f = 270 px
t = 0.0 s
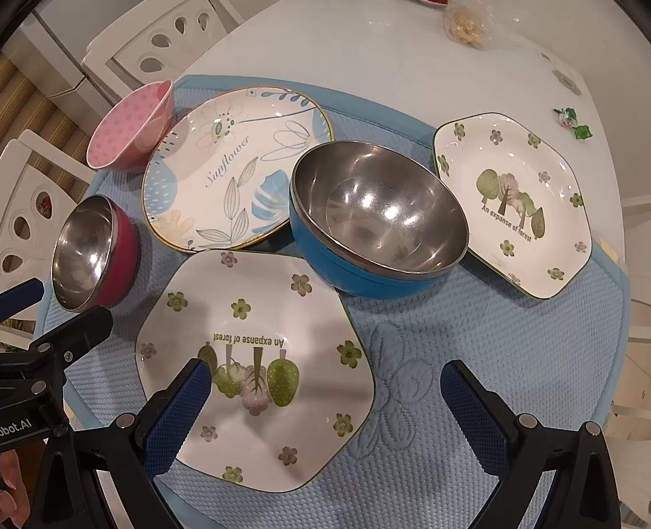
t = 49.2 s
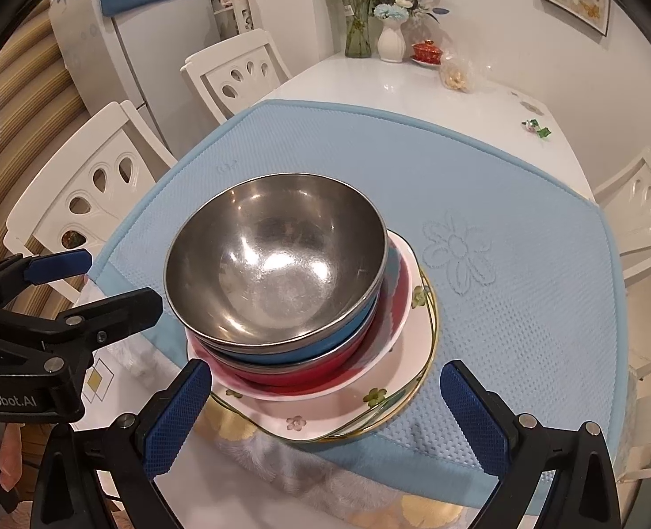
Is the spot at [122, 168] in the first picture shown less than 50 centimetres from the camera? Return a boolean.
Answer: True
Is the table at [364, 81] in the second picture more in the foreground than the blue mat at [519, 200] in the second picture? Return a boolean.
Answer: False
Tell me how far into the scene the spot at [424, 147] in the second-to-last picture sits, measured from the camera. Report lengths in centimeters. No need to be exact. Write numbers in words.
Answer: Twenty-five centimetres.
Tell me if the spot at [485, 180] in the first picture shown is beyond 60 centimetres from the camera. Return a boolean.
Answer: False
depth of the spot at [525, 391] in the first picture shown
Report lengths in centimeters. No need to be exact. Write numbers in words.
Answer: Eighteen centimetres.
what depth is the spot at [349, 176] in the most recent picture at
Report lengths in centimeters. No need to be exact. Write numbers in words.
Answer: Thirty-four centimetres.
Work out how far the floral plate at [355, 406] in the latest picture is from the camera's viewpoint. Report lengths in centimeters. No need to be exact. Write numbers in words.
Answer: Sixteen centimetres.
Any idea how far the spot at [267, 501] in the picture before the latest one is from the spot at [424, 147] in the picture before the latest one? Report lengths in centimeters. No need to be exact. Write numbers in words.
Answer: Thirty-seven centimetres.
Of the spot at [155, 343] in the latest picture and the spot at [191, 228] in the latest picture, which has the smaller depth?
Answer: The spot at [191, 228] in the latest picture.
